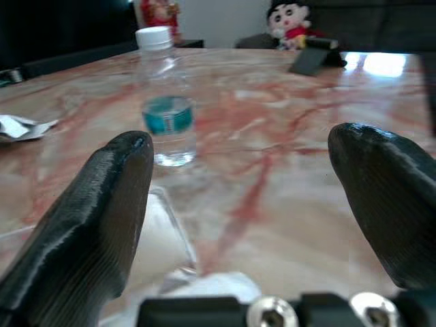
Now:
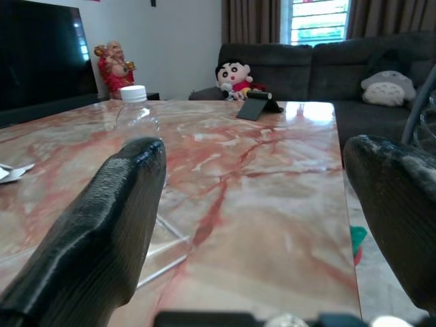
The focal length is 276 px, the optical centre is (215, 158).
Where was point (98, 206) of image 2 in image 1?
on the gripper
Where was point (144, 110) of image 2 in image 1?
[167, 61]
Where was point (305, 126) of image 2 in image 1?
[377, 86]
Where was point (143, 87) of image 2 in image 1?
[164, 31]
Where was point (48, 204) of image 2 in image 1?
[62, 170]
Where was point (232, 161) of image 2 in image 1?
[279, 129]
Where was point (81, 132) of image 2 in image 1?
[113, 83]
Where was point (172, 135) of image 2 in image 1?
[208, 92]
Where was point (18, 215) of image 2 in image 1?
[30, 182]
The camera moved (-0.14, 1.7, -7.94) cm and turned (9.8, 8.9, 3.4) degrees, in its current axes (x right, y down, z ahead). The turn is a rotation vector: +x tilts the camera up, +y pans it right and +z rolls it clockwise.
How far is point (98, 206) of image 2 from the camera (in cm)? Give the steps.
In image 1: it moves with the camera, so can't triangulate
Depth by eye ≈ 5.9 cm
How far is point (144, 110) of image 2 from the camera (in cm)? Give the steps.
In image 1: (167, 61)
Lens distortion: small
Without the rotation = (167, 61) rotated by (-9.8, -8.9, -3.4) degrees = (120, 113)
Disparity in x = 120 - 144 = -24 px
Pixels from centre = 120 - 215 = -95 px
Depth = (focal length × move right - pixels from centre × move ahead) / disparity = (276 × (-0.14) - (-95) × (-7.94)) / (-24) = (-38.64 - 754.3) / (-24) = -792.94 / (-24) = 33.0 cm
